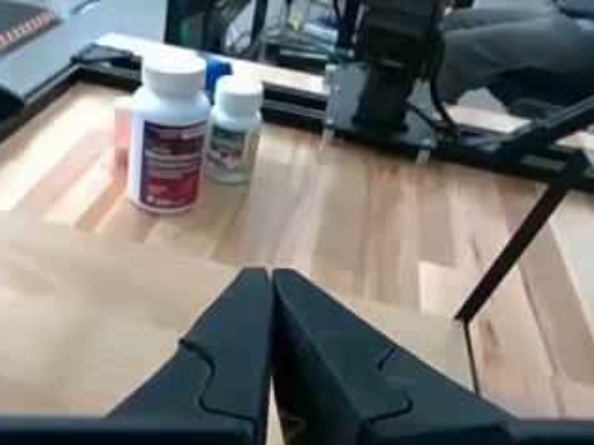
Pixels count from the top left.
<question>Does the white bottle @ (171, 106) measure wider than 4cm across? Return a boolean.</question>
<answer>true</answer>
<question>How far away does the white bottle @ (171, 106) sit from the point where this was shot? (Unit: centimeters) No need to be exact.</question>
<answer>48cm from the camera.</answer>
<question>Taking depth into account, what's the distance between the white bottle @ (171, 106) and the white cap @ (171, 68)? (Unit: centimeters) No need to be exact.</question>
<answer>Around 3cm.</answer>
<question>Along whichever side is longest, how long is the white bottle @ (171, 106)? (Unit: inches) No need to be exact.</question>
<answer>My estimate is 5in.</answer>
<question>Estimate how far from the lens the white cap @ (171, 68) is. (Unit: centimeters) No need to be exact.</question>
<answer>The depth is 47cm.</answer>
